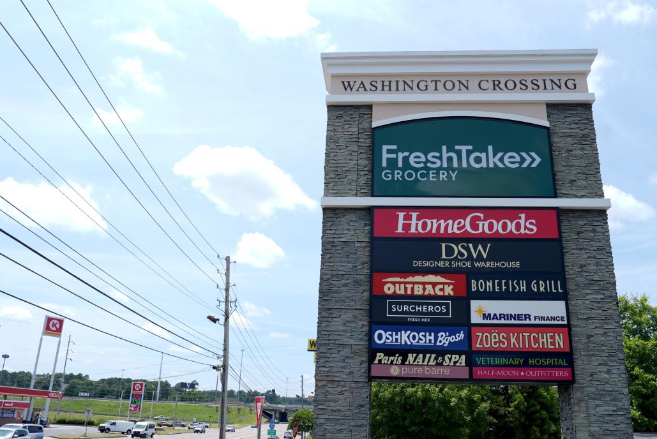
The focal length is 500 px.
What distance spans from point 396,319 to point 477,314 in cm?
194

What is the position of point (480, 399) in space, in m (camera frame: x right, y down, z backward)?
(8.58, 10.16, -27.57)

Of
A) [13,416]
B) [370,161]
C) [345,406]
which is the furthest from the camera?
[13,416]

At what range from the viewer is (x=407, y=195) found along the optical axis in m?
13.2

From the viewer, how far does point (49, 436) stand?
49.7 metres

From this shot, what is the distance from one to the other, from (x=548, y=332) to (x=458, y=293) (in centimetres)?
227

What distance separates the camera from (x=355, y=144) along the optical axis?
45.5 feet

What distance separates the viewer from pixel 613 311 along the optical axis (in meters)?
12.0

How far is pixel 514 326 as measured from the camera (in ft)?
38.7

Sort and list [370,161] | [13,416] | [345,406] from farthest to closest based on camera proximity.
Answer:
[13,416]
[370,161]
[345,406]

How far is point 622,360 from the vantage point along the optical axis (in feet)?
38.1

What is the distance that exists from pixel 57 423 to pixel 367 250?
80.3 m

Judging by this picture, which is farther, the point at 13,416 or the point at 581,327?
the point at 13,416

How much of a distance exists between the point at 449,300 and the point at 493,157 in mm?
4224

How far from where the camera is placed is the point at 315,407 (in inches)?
450

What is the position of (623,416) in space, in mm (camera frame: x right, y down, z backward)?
(6796, 4533, -11220)

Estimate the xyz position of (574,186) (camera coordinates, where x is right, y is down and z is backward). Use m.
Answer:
(6.58, -0.87, -13.14)

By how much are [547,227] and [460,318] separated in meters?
3.38

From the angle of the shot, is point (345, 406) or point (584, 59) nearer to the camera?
point (345, 406)

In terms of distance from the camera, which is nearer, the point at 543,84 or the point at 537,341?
the point at 537,341

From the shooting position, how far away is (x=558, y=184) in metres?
13.2

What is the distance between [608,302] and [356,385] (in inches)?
258

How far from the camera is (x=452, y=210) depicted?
12909 millimetres
